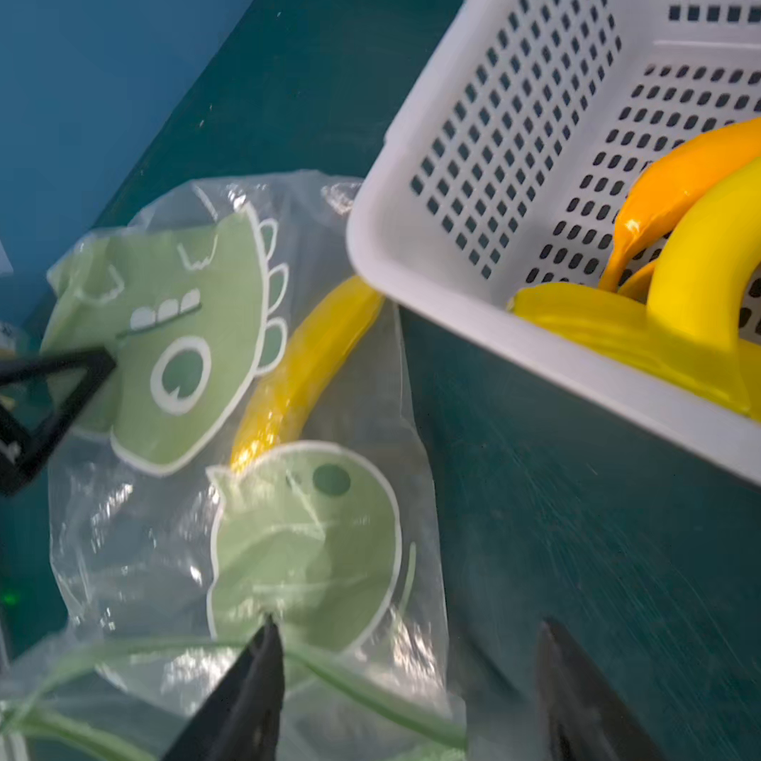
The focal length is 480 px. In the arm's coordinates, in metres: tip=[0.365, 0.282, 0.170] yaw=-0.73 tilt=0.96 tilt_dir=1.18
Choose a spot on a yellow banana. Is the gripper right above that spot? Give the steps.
Yellow banana: pixel (302, 370)
Spot straight below the gripper: (543, 642)
Offset right in the picture ≈ -0.097 m
Offset up in the picture ≈ 0.122 m
Picture right, in the arm's axes = (cos(yaw), sin(yaw)) = (cos(-0.73), sin(-0.73)) = (0.745, -0.667)
Picture up, in the arm's axes = (-sin(yaw), cos(yaw)) = (0.667, 0.745)
Move = offset right × picture right + offset up × picture up = -0.097 × (0.745, -0.667) + 0.122 × (0.667, 0.745) = (0.009, 0.156) m
New position = tip + move = (0.365, 0.282) + (0.009, 0.156) = (0.374, 0.438) m
Length of the move = √(0.009² + 0.156²) = 0.156 m
Lined up (within 0.02 m)? 0.156 ≥ 0.02, so no
